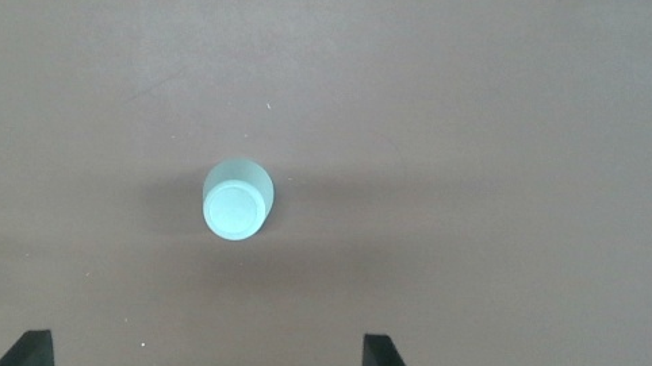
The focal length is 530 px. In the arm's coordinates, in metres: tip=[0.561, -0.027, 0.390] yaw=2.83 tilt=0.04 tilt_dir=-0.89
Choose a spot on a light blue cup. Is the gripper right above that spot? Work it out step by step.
Light blue cup: at (237, 188)
Where the gripper would land: (245, 190)
Error right in the image ≈ -0.007 m
Error up in the image ≈ 0.002 m
Image right, in the arm's axes = (cos(yaw), sin(yaw)) = (cos(2.83), sin(2.83)) = (-0.952, 0.307)
Image up, in the arm's axes = (-sin(yaw), cos(yaw)) = (-0.307, -0.952)
Move = error right × image right + error up × image up = -0.007 × (-0.952, 0.307) + 0.002 × (-0.307, -0.952) = (0.006, -0.004) m
New position = tip + move = (0.561, -0.027) + (0.006, -0.004) = (0.567, -0.031) m
Length of the move = √(0.006² + (-0.004)²) = 0.007 m
Lined up (within 0.02 m)? 0.007 < 0.02, so yes
